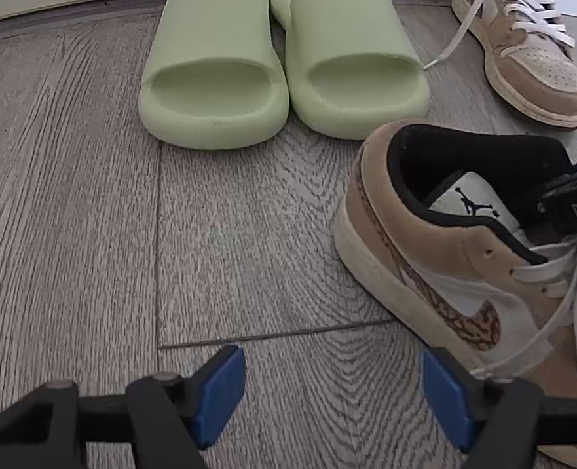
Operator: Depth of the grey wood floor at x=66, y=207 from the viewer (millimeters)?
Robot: 310 mm
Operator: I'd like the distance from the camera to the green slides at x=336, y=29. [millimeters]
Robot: 342 mm
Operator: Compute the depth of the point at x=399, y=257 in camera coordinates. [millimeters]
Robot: 228 mm
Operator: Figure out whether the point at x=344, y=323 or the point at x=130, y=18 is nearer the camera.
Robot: The point at x=344, y=323
